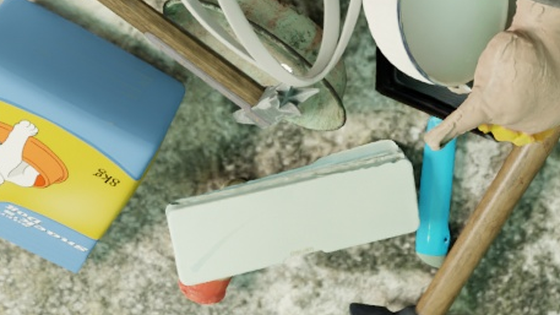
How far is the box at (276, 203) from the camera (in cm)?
89.9
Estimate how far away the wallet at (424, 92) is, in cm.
86.0
